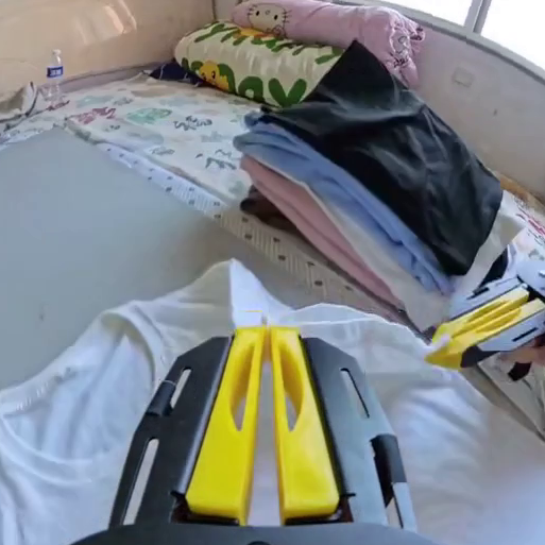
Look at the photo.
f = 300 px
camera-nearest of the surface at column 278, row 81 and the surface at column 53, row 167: The surface at column 53, row 167.
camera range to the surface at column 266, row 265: 38.5 cm.
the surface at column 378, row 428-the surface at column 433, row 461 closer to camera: The surface at column 378, row 428.
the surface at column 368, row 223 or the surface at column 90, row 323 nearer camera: The surface at column 90, row 323.
